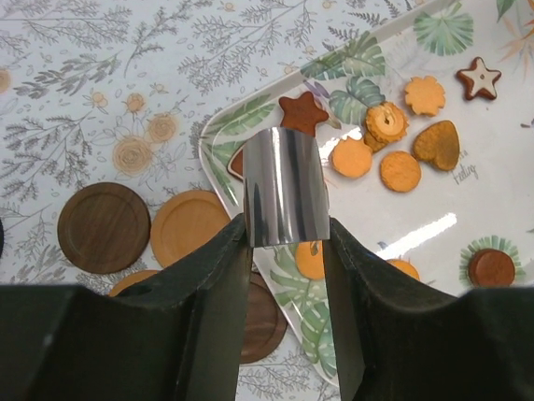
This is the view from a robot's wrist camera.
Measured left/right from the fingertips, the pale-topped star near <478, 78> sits 20.0 cm to the right.
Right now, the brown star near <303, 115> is 23.0 cm from the gripper tips.
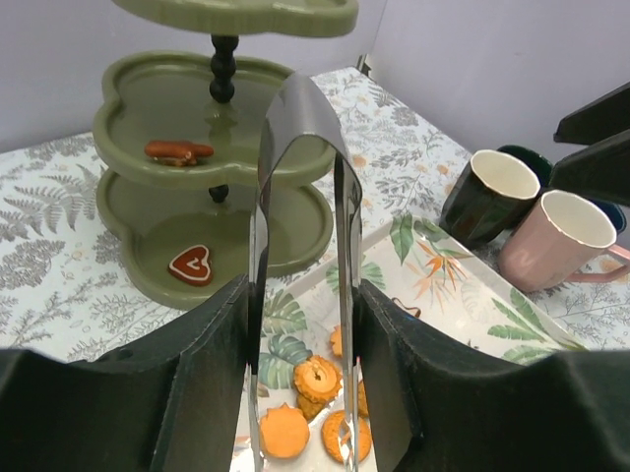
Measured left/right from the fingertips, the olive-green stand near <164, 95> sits 14.1 cm to the left.
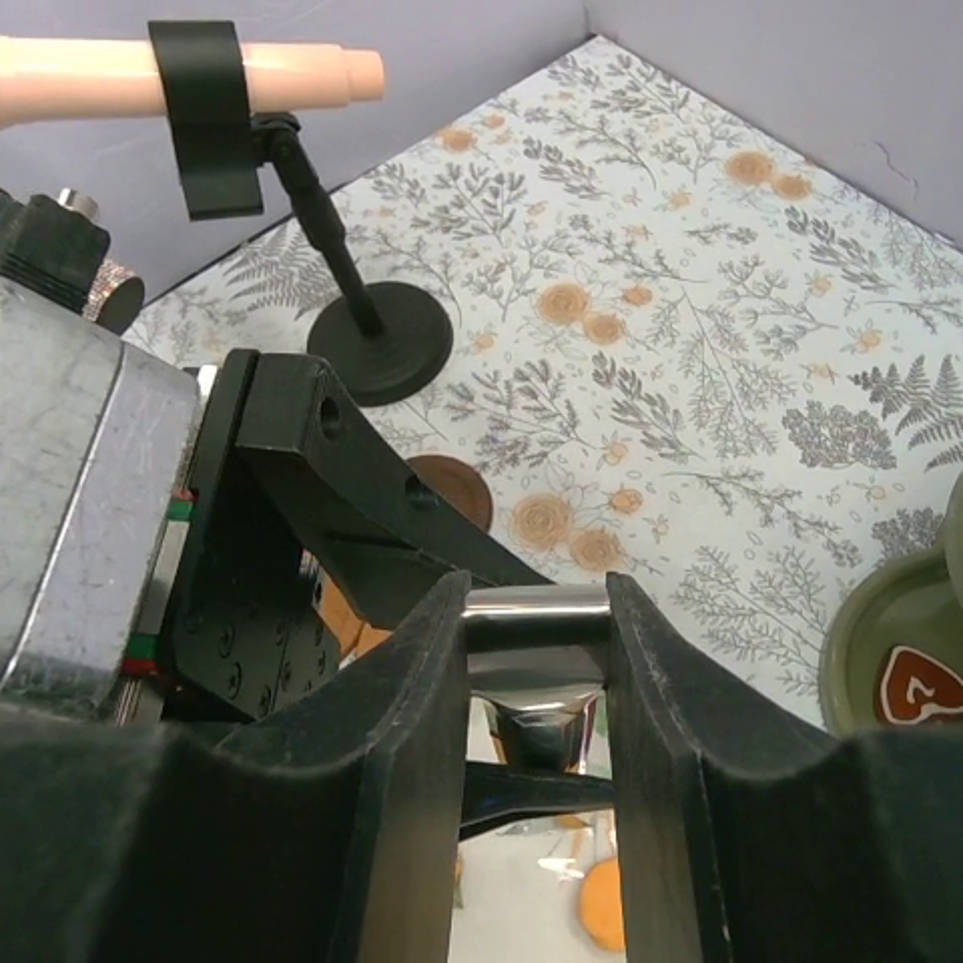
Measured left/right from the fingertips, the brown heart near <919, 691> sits 19.7 cm to the right.
